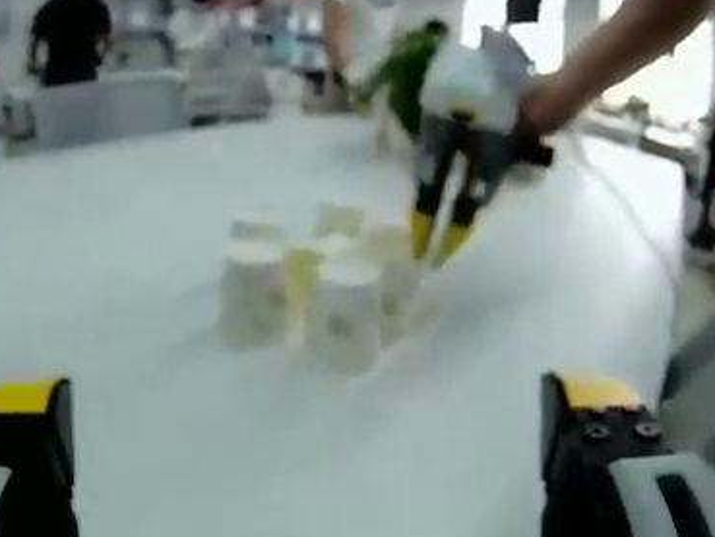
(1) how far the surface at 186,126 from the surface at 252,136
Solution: 0.238 m
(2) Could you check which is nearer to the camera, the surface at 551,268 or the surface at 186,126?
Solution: The surface at 551,268
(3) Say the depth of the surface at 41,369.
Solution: 0.271 m
